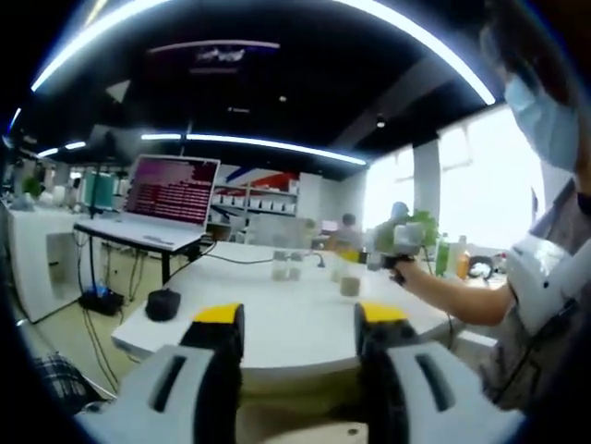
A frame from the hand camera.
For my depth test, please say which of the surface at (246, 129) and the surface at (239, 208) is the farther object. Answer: surface at (239, 208)
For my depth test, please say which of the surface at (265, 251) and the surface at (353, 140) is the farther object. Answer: surface at (353, 140)
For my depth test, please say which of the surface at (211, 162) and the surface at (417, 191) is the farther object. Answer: surface at (417, 191)
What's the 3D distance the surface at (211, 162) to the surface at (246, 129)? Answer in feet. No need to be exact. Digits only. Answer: 13
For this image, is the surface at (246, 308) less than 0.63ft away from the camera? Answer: No
